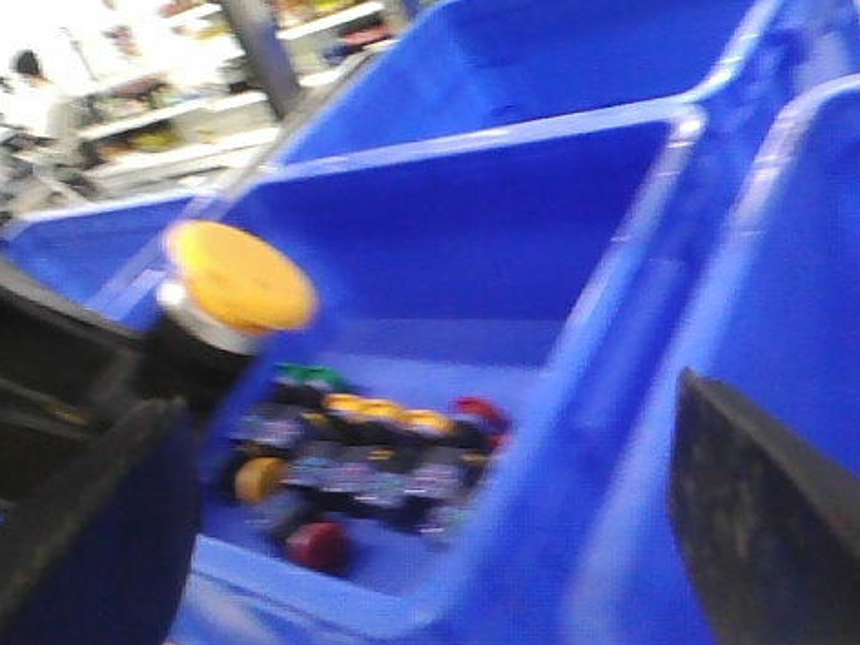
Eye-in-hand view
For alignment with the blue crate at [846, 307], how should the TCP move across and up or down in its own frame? 205 mm to the right, 127 mm down
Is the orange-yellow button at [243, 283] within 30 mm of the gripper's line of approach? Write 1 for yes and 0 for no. 0
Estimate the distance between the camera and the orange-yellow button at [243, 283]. Roughly 212 mm
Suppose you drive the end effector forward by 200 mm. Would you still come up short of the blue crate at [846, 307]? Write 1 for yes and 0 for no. 1
